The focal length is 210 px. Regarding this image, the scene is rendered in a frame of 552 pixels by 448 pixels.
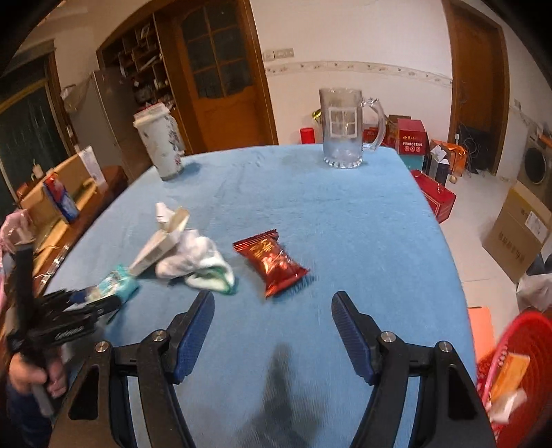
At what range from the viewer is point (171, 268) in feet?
0.703

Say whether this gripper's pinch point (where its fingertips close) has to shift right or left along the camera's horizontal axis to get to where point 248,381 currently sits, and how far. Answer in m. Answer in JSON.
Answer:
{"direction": "left", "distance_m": 0.021}

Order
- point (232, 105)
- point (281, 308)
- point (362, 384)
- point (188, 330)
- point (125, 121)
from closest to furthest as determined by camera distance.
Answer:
point (188, 330)
point (362, 384)
point (281, 308)
point (125, 121)
point (232, 105)

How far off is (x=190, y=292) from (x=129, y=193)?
1.394ft

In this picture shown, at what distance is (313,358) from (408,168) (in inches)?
67.54

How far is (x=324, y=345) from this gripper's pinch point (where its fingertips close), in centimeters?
7.5

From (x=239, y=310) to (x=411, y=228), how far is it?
0.764 feet

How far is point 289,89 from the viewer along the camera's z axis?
157.0 centimetres

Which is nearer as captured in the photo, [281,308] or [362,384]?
[362,384]

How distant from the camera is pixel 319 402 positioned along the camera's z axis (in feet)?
0.406

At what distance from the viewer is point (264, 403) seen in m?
0.129

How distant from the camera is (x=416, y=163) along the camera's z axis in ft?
4.273

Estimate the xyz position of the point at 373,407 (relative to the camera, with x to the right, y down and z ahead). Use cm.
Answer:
(3.0, 5.0, 4.2)

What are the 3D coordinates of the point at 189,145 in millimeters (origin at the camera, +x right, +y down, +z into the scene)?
(-951, -1067, 2126)

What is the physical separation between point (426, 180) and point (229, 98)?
6.830 ft

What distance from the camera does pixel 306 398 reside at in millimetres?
128

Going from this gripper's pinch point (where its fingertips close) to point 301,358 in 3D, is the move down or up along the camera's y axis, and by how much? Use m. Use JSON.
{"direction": "down", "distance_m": 0.063}

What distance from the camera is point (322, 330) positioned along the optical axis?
169mm

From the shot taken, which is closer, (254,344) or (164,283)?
(254,344)

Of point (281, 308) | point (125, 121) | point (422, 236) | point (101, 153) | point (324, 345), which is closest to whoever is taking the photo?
point (324, 345)

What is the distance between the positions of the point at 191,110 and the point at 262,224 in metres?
2.465

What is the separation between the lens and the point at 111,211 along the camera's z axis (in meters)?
0.416

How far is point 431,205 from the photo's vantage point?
1.076m

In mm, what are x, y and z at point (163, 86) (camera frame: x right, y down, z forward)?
(-1229, -1707, 1685)

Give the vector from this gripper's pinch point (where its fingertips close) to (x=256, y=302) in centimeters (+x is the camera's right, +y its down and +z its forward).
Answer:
(-1.7, 2.6, 7.3)

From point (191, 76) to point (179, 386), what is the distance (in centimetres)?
269.1

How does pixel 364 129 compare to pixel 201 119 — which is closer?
pixel 364 129
